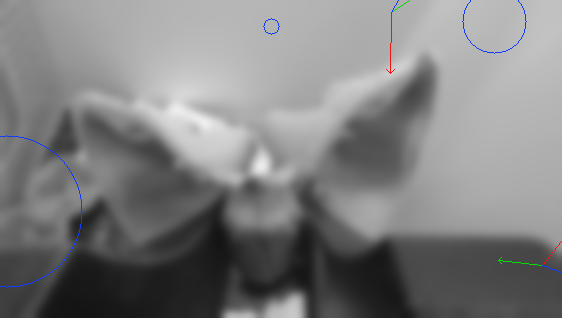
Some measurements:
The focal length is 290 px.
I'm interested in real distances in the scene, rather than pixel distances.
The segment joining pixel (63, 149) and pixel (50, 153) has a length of 0.022 m.
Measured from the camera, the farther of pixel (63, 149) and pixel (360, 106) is pixel (63, 149).
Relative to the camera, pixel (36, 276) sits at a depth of 0.031 m.
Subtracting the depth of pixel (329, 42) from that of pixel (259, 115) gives 0.161 m.
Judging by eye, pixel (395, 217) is 0.621 m from the camera.
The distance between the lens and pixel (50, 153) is 0.578 m.
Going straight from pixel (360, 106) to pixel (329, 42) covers 0.568 m.
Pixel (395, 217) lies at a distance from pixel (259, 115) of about 0.422 m.
